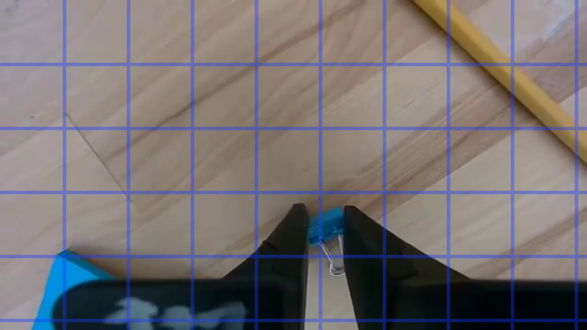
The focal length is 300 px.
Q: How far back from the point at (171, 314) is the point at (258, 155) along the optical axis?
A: 6.2 centimeters.
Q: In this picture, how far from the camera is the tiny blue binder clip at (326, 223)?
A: 10.0 centimeters.
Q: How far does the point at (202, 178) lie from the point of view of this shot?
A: 9.9 centimeters.
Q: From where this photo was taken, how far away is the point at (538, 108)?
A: 9.9 centimeters.
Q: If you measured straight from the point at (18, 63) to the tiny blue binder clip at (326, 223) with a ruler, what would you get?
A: 10.8 centimeters.
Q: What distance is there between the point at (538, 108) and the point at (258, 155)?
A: 9.6 centimeters.
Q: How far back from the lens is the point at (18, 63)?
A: 9.0 centimeters.
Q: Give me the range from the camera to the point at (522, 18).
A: 9.6 centimeters.
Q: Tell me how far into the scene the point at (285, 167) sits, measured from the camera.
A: 10.0 centimeters.
